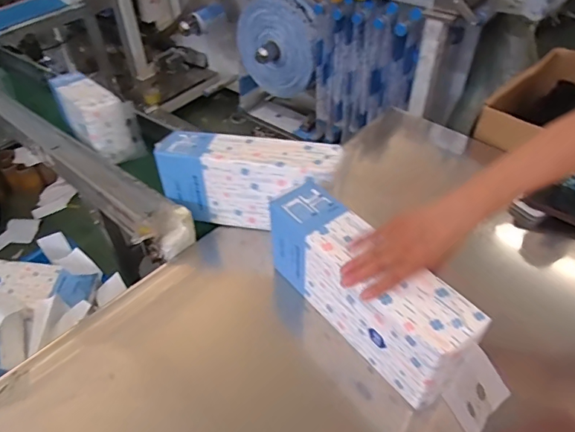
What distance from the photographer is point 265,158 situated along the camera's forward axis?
77.2cm

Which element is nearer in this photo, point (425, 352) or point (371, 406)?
point (425, 352)

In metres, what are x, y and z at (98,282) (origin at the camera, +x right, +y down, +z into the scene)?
(-0.494, 0.174, 1.128)

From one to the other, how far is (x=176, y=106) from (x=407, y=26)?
1293 mm

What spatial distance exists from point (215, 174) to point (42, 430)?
47.1cm

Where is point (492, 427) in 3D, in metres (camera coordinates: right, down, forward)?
(0.487, 0.504, 1.111)

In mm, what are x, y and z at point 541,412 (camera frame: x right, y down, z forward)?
(571, 444, 1063)

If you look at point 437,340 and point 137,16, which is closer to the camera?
point 437,340

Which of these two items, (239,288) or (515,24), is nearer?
(239,288)

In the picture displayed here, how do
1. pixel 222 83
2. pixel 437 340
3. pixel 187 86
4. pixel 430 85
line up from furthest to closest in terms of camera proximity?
pixel 187 86, pixel 222 83, pixel 430 85, pixel 437 340

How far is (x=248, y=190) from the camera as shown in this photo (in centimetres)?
80.1

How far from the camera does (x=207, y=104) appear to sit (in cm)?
240.3

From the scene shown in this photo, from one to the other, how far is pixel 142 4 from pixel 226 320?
208.6 centimetres

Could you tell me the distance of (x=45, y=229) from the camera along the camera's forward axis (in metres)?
1.925

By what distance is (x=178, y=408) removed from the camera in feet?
2.250

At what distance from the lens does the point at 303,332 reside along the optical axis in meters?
0.800

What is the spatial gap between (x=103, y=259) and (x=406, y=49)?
1542 mm

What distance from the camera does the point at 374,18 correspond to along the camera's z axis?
1.469 m

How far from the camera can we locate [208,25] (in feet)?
6.546

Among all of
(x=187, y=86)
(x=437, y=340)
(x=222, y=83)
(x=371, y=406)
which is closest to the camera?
(x=437, y=340)

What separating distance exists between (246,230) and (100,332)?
31.9 cm

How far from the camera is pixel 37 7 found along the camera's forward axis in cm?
214.4

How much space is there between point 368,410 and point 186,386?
0.299 m
